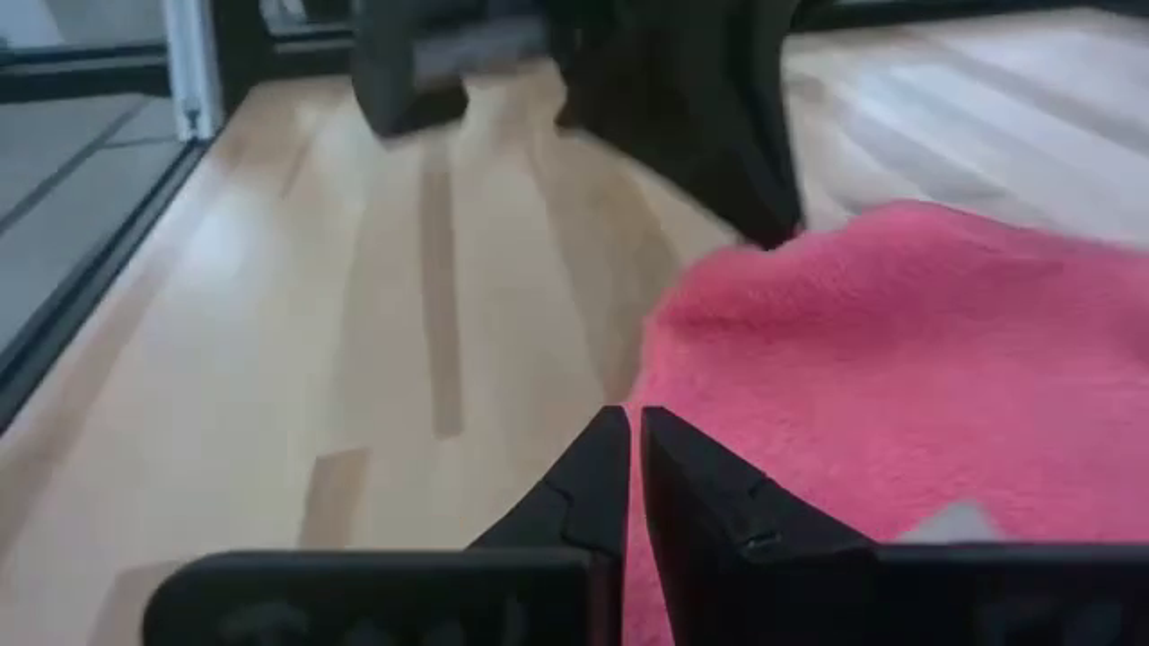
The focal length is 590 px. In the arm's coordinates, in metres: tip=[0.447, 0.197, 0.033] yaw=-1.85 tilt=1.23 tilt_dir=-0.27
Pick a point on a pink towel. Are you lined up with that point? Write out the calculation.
Pink towel: pixel (907, 356)
Going straight down, the gripper lands at: (624, 563)
Offset right in the image ≈ 0.089 m
Offset up in the image ≈ 0.058 m
Image right, in the arm's axes = (cos(yaw), sin(yaw)) = (cos(-1.85), sin(-1.85)) = (-0.276, -0.961)
Image up, in the arm's axes = (-sin(yaw), cos(yaw)) = (0.961, -0.276)
Move = offset right × image right + offset up × image up = 0.089 × (-0.276, -0.961) + 0.058 × (0.961, -0.276) = (0.031, -0.102) m
Goal = tip + move = (0.447, 0.197) + (0.031, -0.102) = (0.478, 0.095) m
Length of the move = √(0.031² + (-0.102)²) = 0.107 m
Lined up (within 0.02 m)? 0.107 ≥ 0.02, so no
